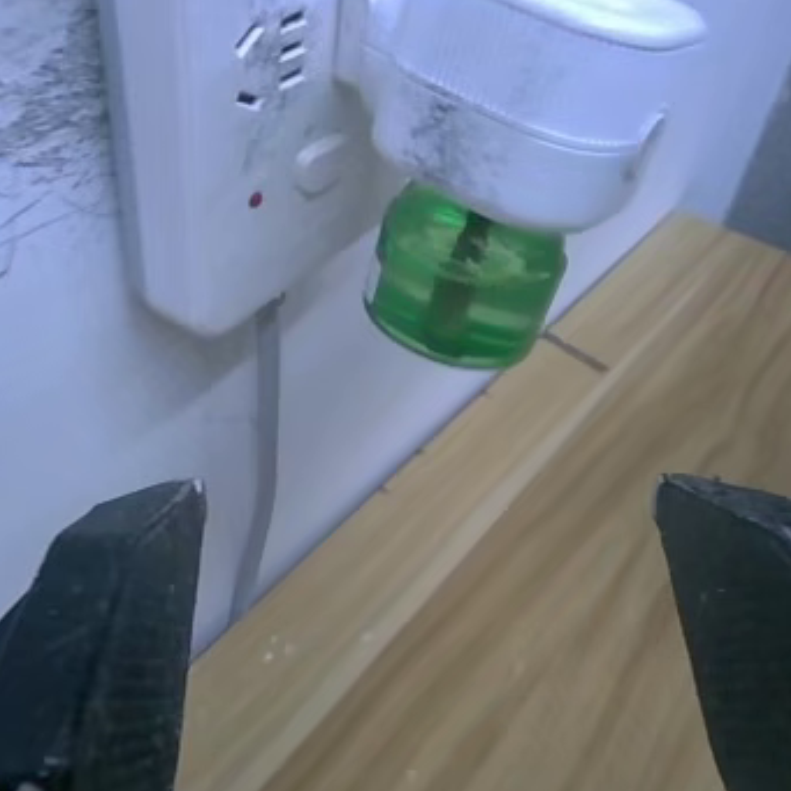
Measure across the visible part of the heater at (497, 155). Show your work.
Real size ≈ 5.3 cm
Endpoints: (363, 99), (620, 207)
Size in pixels = sqrt((620 - 363)^2 + (207 - 99)^2) = 279 px
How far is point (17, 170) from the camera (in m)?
0.167
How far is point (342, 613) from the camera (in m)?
0.373
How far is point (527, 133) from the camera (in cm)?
15.8
